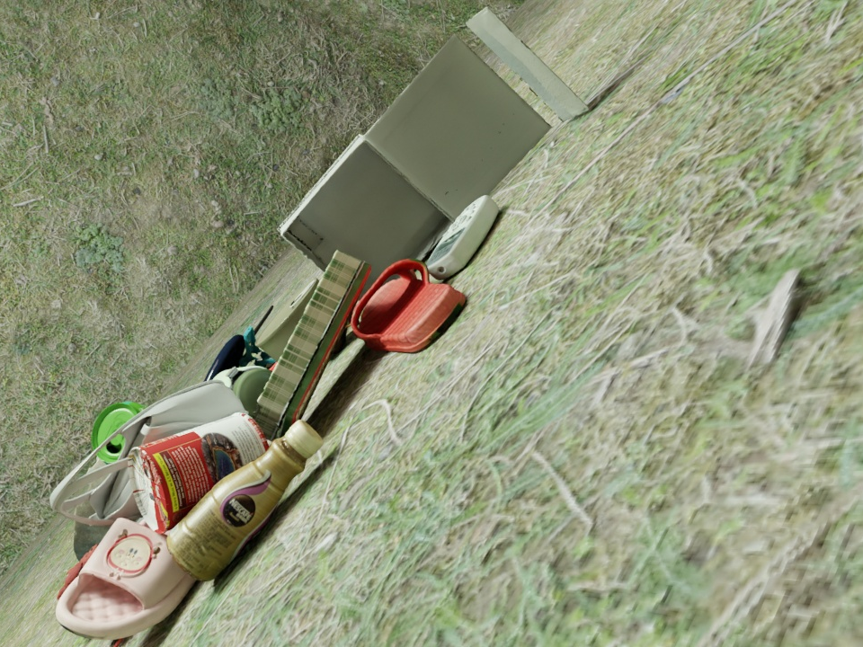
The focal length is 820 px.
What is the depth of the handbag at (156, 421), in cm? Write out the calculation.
Opposite edges: (72, 520), (219, 380)
Real size across the view ≈ 22.0 cm
Size in the image = √((219 - 72)² + (520 - 380)²) = 203 px
Depth = focal length × real size / size in the image = 820 × 22.0 / 203 = 88.9 cm
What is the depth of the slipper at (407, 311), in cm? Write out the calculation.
Opposite edges: (423, 263), (357, 337)
Real size across the view ≈ 10.4 cm
Size in the image = √((423 - 357)² + (337 - 263)²) = 99 px
Depth = focal length × real size / size in the image = 820 × 10.4 / 99 = 86.1 cm
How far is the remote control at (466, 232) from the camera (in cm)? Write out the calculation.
Opposite edges: (490, 196), (434, 278)
Real size across the view ≈ 10.8 cm
Size in the image = √((490 - 434)² + (278 - 196)²) = 99 px
Depth = focal length × real size / size in the image = 820 × 10.8 / 99 = 89.5 cm
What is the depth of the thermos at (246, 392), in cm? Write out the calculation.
Opposite edges: (218, 373), (256, 411)
Real size across the view ≈ 7.4 cm
Size in the image = √((256 - 218)² + (411 - 373)²) = 54 px
Depth = focal length × real size / size in the image = 820 × 7.4 / 54 = 112.4 cm
